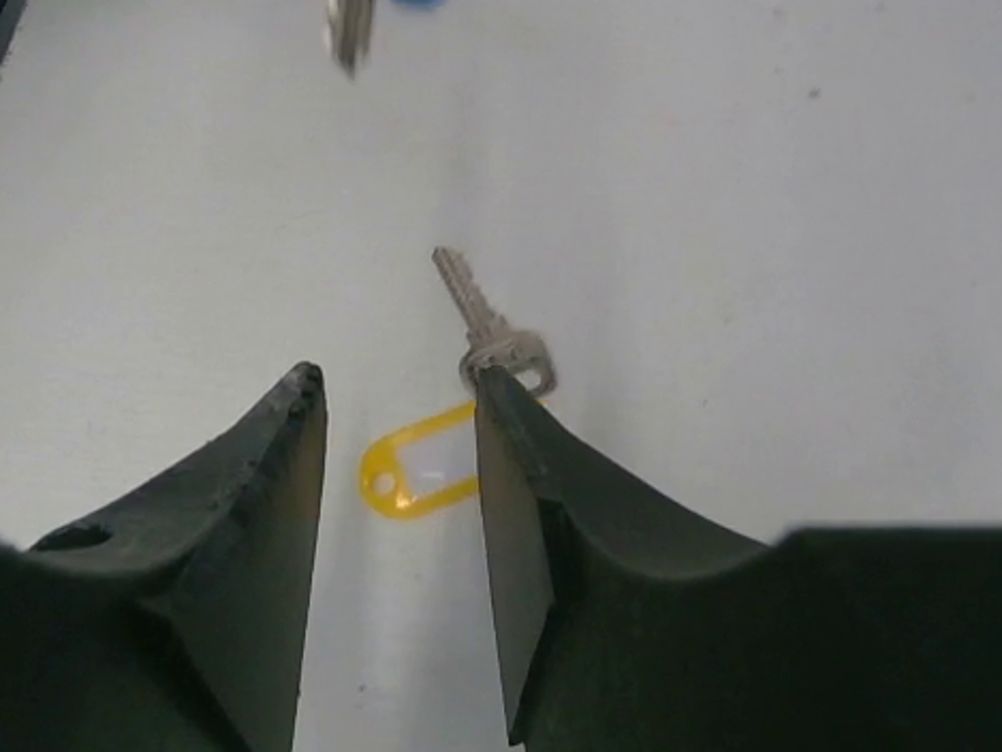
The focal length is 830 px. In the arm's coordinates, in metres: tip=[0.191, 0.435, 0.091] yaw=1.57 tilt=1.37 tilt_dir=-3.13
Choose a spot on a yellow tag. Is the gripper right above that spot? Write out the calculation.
Yellow tag: pixel (385, 488)
Going straight down, the gripper lands at: (413, 487)
Offset right in the picture ≈ -0.007 m
Offset up in the picture ≈ 0.000 m
Picture right, in the arm's axes = (cos(yaw), sin(yaw)) = (cos(1.57), sin(1.57)) = (0.001, 1.000)
Picture up, in the arm's axes = (-sin(yaw), cos(yaw)) = (-1.000, 0.001)
Move = offset right × picture right + offset up × picture up = -0.007 × (0.001, 1.000) + 0.000 × (-1.000, 0.001) = (0.000, -0.007) m
Target = tip + move = (0.191, 0.435) + (0.000, -0.007) = (0.191, 0.428) m
Distance to move = √(0.000² + (-0.007)²) = 0.007 m
Lined up (within 0.02 m)? 0.007 < 0.02, so yes
